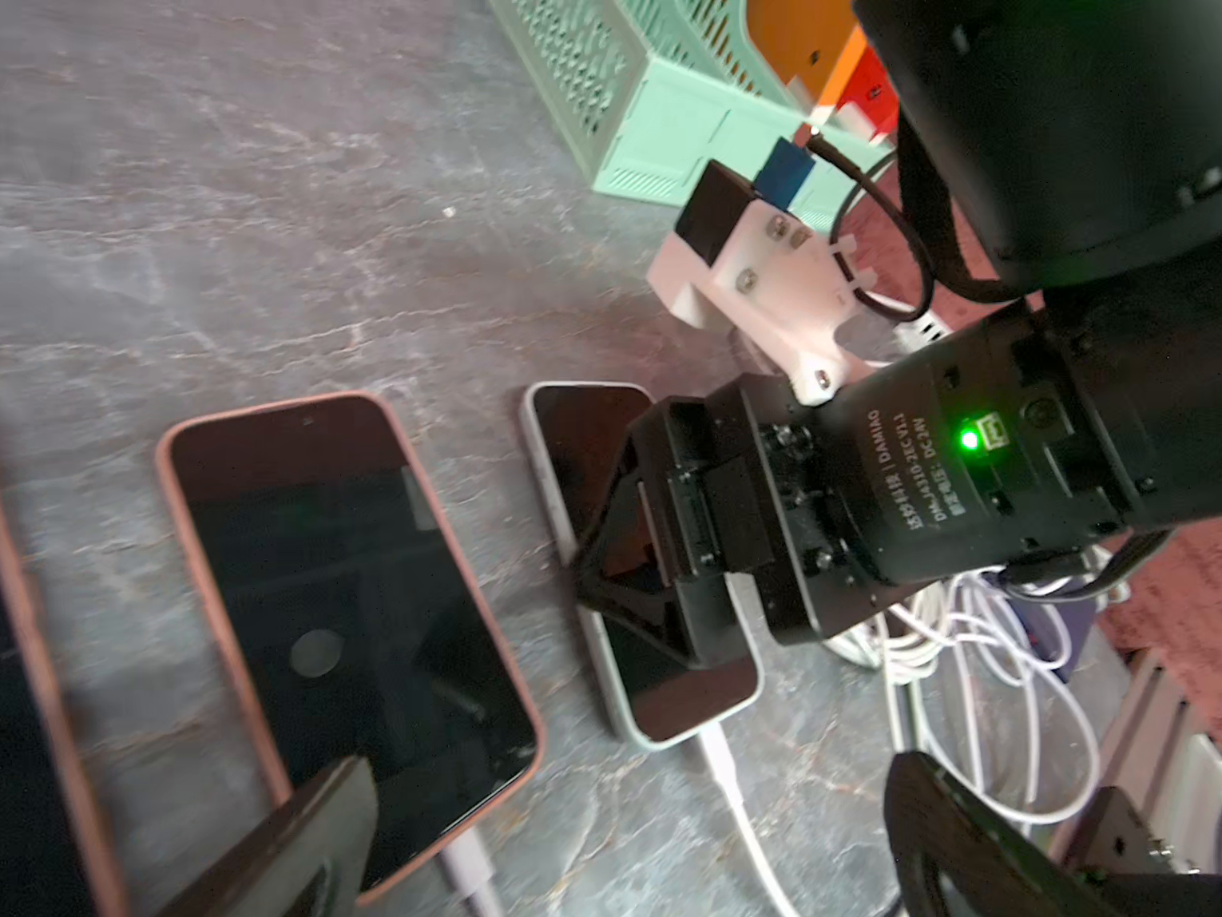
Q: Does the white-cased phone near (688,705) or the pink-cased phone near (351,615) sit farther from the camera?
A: Farther: the white-cased phone
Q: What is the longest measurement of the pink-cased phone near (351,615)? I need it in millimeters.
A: 153mm, roughly.
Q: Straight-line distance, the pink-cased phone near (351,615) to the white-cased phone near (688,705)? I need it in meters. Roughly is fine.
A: Somewhere around 0.13m.
